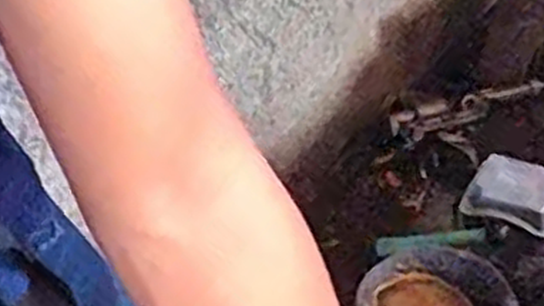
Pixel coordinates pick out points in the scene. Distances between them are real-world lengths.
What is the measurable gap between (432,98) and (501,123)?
14.6cm

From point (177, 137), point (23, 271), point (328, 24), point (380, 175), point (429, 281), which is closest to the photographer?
point (177, 137)

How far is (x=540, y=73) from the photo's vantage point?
164.8cm

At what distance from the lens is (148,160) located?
0.997ft

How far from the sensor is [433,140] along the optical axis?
1.602 metres

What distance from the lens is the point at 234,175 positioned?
0.339 metres

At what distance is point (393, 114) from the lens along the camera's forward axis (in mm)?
1597

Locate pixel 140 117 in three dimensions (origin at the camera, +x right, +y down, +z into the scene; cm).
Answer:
(-4.8, -1.3, 29.3)

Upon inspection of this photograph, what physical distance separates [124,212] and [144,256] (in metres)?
0.024

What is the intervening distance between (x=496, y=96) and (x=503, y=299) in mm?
1016

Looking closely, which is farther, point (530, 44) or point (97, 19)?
point (530, 44)

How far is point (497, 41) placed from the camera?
5.436 feet

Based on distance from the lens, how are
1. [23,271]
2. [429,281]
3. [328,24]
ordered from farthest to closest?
[328,24] > [429,281] > [23,271]

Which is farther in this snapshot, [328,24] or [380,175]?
[380,175]

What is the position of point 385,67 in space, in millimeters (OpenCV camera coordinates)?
(226, -171, 1609)

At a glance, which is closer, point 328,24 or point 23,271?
point 23,271

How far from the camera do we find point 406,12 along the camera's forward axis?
1622 millimetres

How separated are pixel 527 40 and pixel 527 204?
99.9cm

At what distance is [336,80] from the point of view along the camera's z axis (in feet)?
4.973

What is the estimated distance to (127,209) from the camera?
316mm

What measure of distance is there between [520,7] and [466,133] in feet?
0.963

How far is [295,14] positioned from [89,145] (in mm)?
1039

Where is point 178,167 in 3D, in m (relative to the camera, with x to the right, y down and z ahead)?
(-0.037, 0.006, 0.314)
